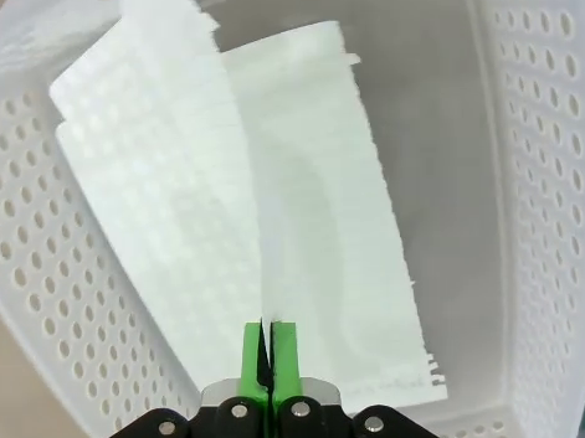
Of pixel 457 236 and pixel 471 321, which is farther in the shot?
pixel 471 321

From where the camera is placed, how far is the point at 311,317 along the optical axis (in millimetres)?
219

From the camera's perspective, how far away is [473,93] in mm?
171

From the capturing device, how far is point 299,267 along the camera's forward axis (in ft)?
0.68

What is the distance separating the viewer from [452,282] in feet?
0.69

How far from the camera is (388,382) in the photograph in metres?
0.24

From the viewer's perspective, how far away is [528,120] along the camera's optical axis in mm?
149

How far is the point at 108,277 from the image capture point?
0.21 m

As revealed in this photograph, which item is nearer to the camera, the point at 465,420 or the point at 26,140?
the point at 26,140

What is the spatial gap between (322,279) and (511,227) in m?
0.09

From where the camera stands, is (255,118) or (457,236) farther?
(457,236)

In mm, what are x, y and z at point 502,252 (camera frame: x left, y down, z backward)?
(-102, 16, -203)

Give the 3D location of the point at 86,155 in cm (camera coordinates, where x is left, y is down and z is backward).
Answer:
(9.3, -2.9, -18.9)

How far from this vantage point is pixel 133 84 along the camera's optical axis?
0.575 feet

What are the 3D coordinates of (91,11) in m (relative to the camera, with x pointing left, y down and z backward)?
(0.062, -0.064, -0.120)

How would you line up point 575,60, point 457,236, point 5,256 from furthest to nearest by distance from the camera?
1. point 457,236
2. point 5,256
3. point 575,60

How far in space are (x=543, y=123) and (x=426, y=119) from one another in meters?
0.05

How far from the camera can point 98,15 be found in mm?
129

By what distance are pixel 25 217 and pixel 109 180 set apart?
0.05 metres

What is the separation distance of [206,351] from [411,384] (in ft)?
0.38

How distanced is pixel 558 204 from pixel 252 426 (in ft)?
0.41

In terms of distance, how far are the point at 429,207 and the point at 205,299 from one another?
11.7 centimetres

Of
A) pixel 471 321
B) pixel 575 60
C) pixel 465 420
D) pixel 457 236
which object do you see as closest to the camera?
pixel 575 60
